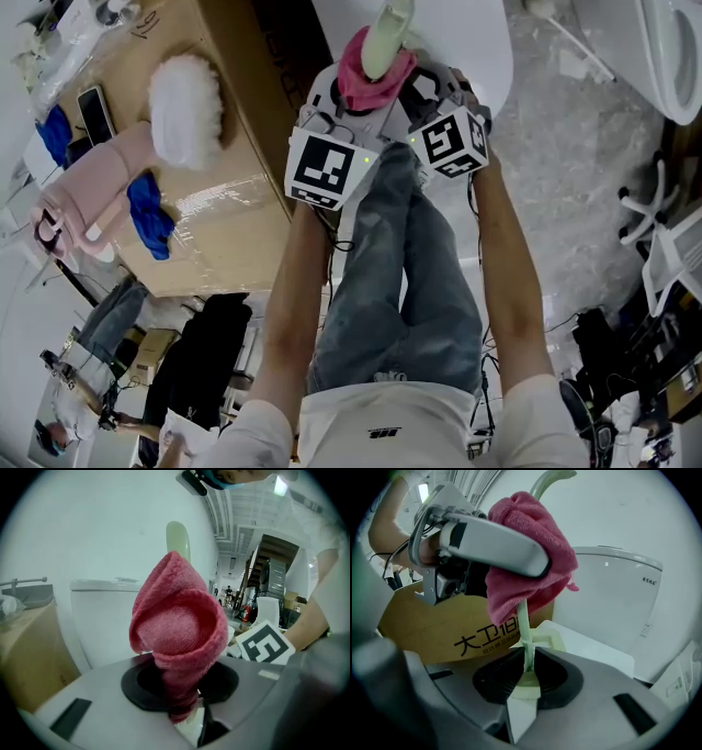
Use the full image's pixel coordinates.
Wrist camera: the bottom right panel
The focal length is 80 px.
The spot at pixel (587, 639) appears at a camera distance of 25 centimeters.
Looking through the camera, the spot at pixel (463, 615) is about 23 centimeters away.
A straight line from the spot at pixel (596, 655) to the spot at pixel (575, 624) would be 14 centimeters long.
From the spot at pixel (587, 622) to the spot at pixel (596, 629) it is 4 centimeters.
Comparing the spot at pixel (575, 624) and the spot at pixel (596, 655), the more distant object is the spot at pixel (575, 624).
